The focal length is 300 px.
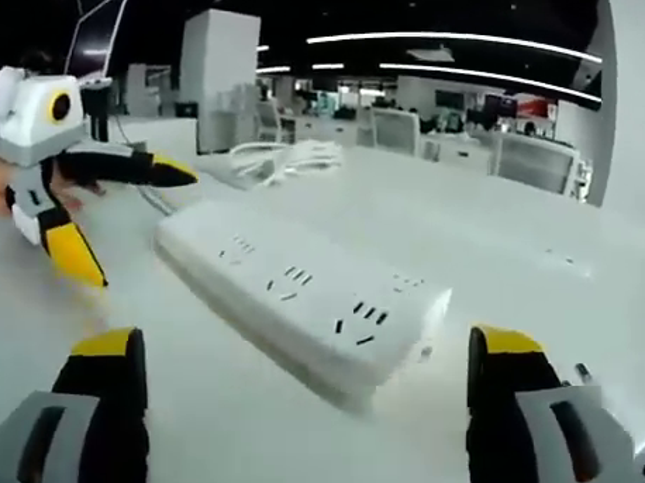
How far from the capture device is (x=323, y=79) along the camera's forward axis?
4.66 m

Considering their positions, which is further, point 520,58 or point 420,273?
point 520,58

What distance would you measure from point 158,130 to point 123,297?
2.04 metres

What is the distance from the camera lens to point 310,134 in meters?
2.91

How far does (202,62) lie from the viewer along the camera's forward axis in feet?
11.59

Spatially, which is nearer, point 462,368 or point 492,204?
point 462,368

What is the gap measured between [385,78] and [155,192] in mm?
5060

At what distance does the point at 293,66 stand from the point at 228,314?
18.166 ft

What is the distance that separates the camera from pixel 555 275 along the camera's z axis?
233 mm

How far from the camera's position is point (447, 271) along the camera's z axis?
9.36 inches

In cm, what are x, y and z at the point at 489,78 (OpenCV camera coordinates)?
(289.9, -264.4, 390.7)

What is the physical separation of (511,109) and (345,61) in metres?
2.94

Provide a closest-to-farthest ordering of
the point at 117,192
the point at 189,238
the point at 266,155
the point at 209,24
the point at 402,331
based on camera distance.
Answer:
the point at 402,331 < the point at 189,238 < the point at 117,192 < the point at 266,155 < the point at 209,24

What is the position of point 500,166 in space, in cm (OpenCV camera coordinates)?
(86.0, -32.8, 121.1)

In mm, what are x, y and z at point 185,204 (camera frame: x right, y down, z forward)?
(-166, -41, 331)

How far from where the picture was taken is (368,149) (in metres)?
0.91

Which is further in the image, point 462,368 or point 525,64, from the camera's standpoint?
point 525,64

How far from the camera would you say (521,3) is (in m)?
2.09

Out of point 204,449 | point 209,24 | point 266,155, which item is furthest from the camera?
point 209,24

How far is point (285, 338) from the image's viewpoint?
14.4cm

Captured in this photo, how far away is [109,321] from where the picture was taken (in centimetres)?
14.2

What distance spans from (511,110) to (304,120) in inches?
134.88

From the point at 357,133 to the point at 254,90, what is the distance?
1.73m
